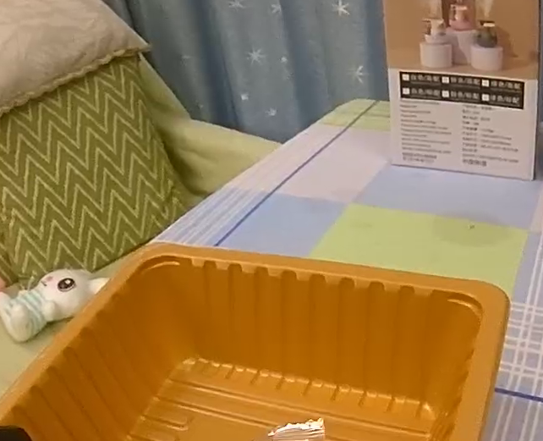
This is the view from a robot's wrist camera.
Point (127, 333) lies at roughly 34.7 cm from the camera.
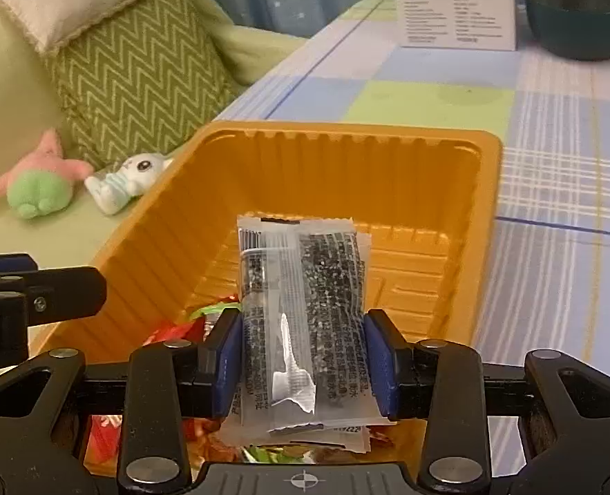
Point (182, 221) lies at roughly 34.3 cm from the camera.
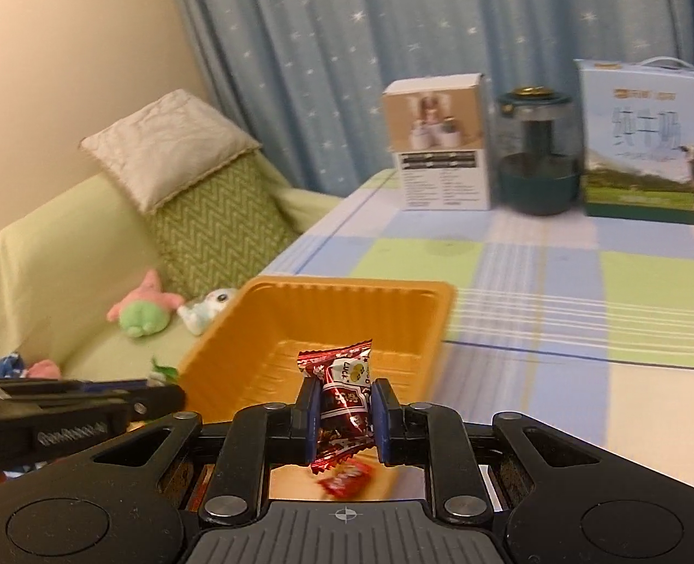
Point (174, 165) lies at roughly 106.8 cm from the camera.
